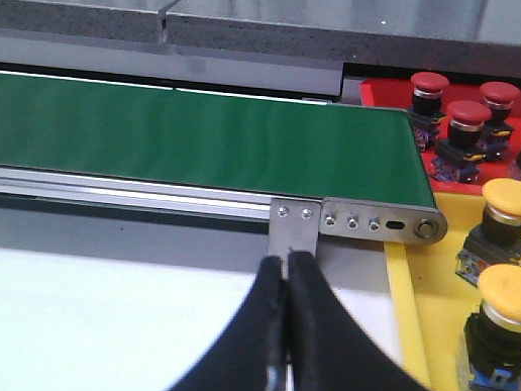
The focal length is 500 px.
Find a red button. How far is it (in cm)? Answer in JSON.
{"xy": [430, 82], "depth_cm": 49.9}
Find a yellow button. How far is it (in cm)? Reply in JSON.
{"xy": [513, 290], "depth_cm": 25.6}
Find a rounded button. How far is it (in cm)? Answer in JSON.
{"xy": [469, 112], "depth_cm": 43.8}
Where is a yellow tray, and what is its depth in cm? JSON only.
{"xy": [434, 300], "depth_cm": 34.5}
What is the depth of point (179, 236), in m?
0.388
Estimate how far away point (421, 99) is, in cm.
50.8
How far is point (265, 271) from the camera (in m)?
0.103
